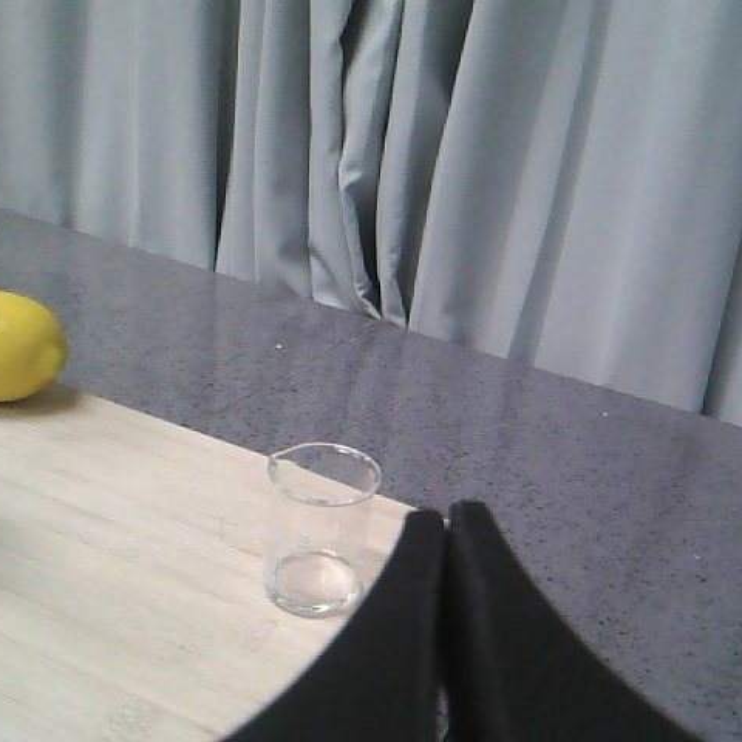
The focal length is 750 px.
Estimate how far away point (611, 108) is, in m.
0.657
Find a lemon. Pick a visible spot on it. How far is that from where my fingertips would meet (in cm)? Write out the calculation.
Where the fingertips would meet: at (458, 560), depth ≈ 11.7 cm
Lemon: at (10, 340), depth ≈ 42.3 cm
Forward = object depth − fingertip depth = 42.3 − 11.7 = 30.6 cm
Right of the fingertips ≈ -24.6 cm
Down from the fingertips ≈ -4.0 cm
Distance = √(forward² + right² + down²) = √(30.6² + (-24.6)² + (-4.0)²) = 39.5 cm
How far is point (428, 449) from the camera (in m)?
0.536
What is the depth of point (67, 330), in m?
0.611
